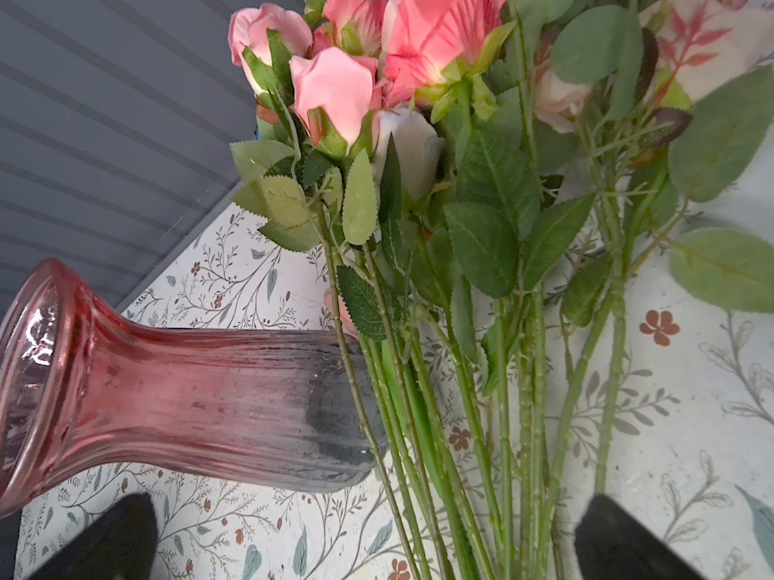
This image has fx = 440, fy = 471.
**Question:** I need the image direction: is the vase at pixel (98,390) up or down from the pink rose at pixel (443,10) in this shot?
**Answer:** Down.

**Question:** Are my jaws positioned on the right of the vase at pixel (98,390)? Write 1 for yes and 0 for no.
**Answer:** 1

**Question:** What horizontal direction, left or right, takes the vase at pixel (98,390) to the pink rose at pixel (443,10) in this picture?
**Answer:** Right.

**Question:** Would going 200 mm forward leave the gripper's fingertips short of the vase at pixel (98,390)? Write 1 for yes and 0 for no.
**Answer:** 0

